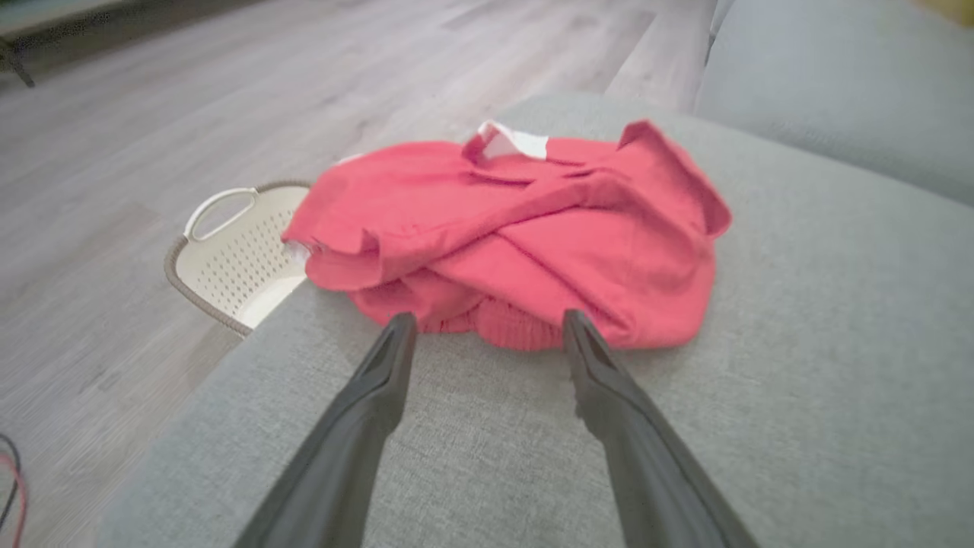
Q1. If the goal is to get the white perforated basket at x=231, y=269 nearer the photo's vertical midline, should I tap its left or right side?
A1. Left.

Q2. With 12 o'clock as straight ahead, which is closer to the direction of the white perforated basket at x=231, y=269 for a viewer at the camera looking where it looks: 9 o'clock or 3 o'clock?
A2. 9 o'clock.

